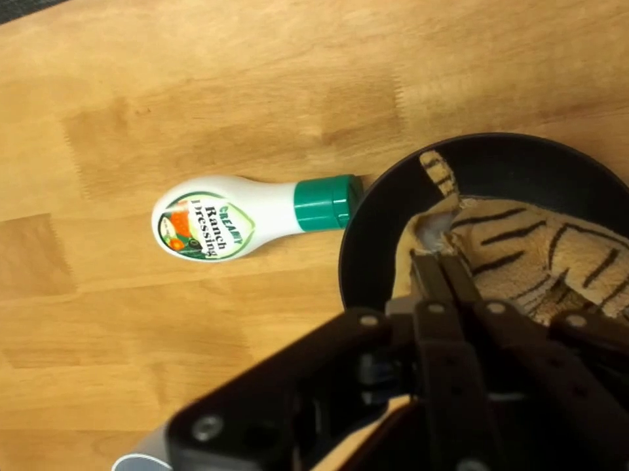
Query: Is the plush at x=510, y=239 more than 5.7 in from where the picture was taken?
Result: yes
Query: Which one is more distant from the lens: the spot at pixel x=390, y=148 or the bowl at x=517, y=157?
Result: the spot at pixel x=390, y=148
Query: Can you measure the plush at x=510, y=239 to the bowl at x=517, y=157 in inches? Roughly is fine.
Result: About 4 in apart.
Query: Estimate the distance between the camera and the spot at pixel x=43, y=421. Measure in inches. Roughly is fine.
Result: The camera is 21 in from the spot at pixel x=43, y=421.
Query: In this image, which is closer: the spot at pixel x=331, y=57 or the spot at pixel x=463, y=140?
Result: Looks like the spot at pixel x=463, y=140.
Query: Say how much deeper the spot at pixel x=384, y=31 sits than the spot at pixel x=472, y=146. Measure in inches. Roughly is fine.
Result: The spot at pixel x=384, y=31 sits 2 in further back.
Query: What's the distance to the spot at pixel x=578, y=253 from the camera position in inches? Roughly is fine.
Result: 7 in.
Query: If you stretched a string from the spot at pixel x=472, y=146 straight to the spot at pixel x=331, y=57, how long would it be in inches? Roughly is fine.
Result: Somewhere around 5 in.
